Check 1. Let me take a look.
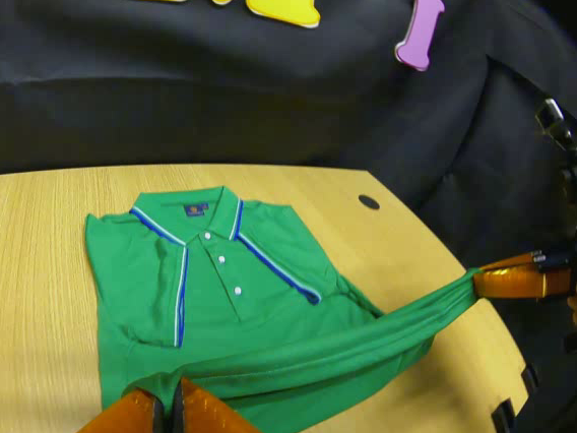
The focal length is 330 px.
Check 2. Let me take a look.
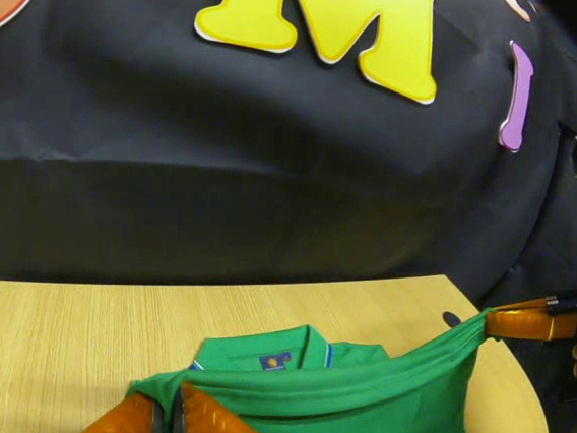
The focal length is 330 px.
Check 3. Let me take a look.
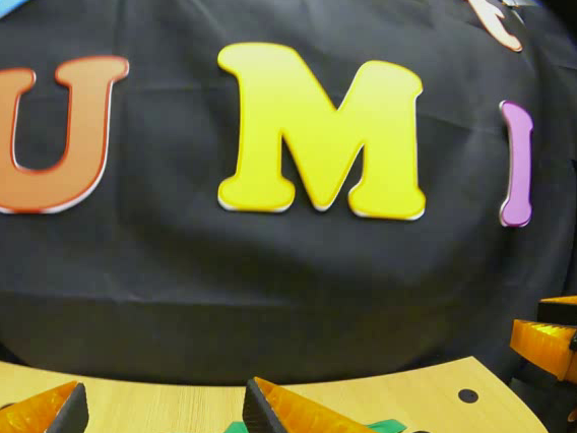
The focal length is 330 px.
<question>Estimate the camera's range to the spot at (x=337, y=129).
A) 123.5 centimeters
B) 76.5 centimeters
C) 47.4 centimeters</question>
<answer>C</answer>
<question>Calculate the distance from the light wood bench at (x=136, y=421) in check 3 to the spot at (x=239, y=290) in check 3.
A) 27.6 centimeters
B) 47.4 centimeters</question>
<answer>A</answer>
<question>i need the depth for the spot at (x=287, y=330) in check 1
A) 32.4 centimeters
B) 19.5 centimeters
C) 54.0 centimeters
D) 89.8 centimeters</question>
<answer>A</answer>
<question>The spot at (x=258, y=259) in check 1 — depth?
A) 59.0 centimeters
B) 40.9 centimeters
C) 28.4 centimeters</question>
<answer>B</answer>
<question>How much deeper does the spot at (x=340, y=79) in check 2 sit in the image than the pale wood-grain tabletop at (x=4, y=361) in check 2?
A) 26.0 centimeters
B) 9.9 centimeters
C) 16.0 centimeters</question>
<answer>C</answer>
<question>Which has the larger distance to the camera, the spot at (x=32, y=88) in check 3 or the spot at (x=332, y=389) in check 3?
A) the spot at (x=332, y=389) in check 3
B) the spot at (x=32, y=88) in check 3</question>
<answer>A</answer>
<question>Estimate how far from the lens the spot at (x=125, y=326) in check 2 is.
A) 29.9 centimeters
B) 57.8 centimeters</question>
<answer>A</answer>
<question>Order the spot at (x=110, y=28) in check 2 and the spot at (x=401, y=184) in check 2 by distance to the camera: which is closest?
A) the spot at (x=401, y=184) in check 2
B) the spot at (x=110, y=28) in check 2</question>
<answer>B</answer>
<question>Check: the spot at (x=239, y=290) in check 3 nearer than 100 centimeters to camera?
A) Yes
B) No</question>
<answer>A</answer>
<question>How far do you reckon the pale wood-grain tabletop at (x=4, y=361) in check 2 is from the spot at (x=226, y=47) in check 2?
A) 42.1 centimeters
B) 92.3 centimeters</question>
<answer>A</answer>
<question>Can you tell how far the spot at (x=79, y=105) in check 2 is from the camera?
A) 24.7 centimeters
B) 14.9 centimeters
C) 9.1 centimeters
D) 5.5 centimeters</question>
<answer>A</answer>
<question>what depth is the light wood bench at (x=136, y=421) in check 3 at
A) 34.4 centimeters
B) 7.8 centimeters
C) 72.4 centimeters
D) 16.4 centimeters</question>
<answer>A</answer>
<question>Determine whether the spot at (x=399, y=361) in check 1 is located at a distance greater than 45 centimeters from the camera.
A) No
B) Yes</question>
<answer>A</answer>
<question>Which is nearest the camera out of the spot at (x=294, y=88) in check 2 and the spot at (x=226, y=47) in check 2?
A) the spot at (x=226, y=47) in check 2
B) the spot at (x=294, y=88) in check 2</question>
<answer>A</answer>
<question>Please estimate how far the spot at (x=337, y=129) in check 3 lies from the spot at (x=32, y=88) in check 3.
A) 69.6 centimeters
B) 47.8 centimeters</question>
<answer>B</answer>
